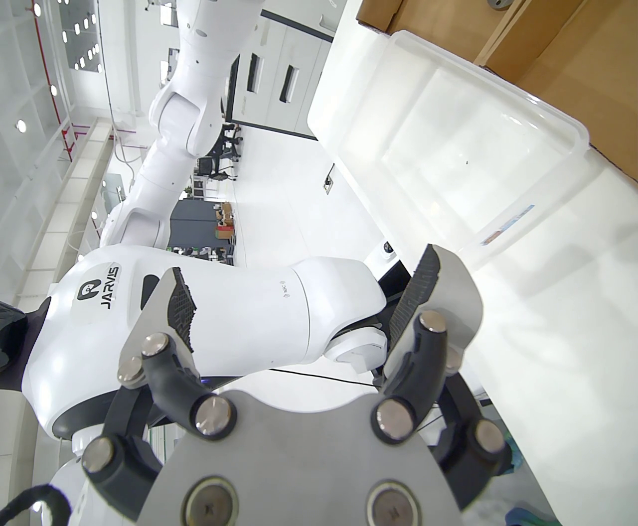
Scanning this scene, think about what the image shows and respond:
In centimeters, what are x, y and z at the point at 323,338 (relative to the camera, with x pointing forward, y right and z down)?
(46.8, 3.3, 16.5)

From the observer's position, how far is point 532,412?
0.837 ft

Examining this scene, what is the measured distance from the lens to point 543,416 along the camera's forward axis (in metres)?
0.244

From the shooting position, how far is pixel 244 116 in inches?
35.53

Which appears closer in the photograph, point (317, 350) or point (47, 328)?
point (47, 328)

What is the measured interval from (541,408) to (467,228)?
0.772 feet

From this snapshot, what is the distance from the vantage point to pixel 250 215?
3.844m

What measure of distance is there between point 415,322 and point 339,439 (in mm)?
42

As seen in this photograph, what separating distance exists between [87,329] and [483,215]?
21.44 inches

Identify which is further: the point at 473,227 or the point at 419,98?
the point at 419,98

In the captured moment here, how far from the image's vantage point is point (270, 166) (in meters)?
3.270

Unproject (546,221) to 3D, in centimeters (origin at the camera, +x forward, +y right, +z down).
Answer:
(24.5, 27.0, -3.7)

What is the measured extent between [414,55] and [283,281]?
0.441 m

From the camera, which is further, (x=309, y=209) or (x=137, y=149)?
(x=137, y=149)

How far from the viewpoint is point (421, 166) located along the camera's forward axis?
1.292 feet

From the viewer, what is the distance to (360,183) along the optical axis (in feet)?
1.519

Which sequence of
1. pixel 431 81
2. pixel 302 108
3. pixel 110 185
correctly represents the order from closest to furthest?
1. pixel 431 81
2. pixel 302 108
3. pixel 110 185

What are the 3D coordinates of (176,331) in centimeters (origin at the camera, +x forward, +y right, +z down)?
(9.1, -4.9, 2.9)

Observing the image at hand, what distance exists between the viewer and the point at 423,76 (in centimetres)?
36.9

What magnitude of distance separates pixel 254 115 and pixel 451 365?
3.416 ft

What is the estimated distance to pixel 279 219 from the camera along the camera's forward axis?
293.3 cm

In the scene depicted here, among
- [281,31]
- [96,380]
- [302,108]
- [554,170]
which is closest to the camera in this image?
[554,170]

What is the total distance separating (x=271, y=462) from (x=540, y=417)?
37.5cm
